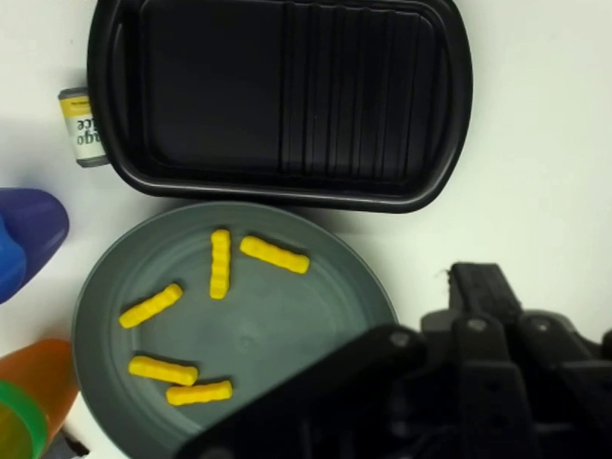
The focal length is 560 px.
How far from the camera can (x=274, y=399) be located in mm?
103

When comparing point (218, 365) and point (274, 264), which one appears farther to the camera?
point (218, 365)

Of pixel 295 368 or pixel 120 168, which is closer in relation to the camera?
pixel 120 168

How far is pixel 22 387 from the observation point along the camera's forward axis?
1.360 ft

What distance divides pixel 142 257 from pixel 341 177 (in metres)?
0.165

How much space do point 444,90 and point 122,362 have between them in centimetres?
33.3

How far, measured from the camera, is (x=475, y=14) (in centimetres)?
37.9

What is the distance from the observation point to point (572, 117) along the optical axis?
38.9 cm

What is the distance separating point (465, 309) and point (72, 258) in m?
0.403

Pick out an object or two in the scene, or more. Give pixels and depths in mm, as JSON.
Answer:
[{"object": "black tray", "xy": [277, 91], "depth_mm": 410}, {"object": "grey plate", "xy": [262, 333], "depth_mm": 463}]

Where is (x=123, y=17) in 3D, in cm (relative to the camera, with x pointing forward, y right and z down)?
(39.2, -12.2, -14.3)

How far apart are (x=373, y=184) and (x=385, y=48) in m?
0.097

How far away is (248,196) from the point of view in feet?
1.338

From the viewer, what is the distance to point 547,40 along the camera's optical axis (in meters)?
0.377

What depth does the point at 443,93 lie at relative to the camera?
38.4cm

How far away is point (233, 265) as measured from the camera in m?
0.448

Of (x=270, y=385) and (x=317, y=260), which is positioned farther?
(x=270, y=385)

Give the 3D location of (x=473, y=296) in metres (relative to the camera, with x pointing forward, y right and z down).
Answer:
(0.139, 0.043, 0.017)
